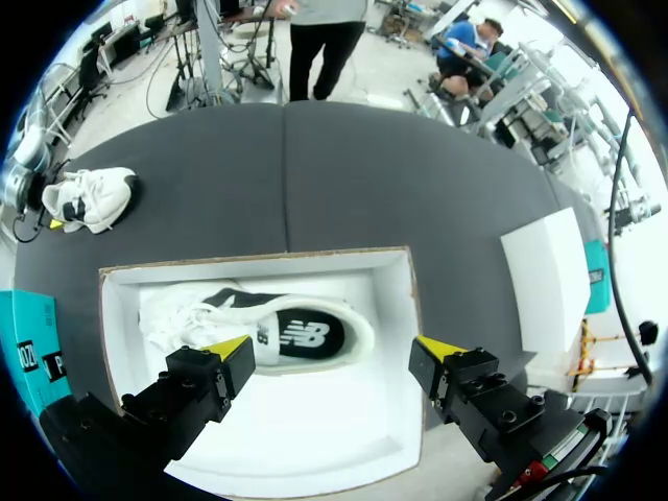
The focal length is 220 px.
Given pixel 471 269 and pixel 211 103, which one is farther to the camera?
pixel 211 103

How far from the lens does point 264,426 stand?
233 mm

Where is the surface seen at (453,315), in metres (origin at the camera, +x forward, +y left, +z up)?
(0.341, -0.212, -0.106)

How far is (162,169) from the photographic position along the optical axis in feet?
0.951

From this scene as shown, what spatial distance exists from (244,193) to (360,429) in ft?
1.336

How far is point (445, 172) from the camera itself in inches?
16.51

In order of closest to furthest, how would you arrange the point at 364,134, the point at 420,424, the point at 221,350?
1. the point at 221,350
2. the point at 420,424
3. the point at 364,134

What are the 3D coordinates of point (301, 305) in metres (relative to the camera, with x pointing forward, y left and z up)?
(0.208, 0.032, -0.048)

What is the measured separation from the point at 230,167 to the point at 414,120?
0.438m

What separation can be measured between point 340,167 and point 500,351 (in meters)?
0.508

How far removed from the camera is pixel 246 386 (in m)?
0.246

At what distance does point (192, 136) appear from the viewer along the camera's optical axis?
317 millimetres

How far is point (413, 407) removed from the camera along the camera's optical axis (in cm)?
20.8

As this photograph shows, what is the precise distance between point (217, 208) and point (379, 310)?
0.938ft

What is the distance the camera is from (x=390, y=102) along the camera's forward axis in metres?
1.524

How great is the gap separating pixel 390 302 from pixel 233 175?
1.006 feet

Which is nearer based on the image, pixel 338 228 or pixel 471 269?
pixel 338 228

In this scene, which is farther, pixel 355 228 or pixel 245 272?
pixel 355 228

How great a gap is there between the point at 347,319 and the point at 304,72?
1.417m

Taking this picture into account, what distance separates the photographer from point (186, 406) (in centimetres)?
4.3

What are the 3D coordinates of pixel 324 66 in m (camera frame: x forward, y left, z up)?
(0.979, 0.063, 1.165)

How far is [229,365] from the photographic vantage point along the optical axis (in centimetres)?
7.6

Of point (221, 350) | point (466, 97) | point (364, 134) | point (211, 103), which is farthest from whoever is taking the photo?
point (466, 97)
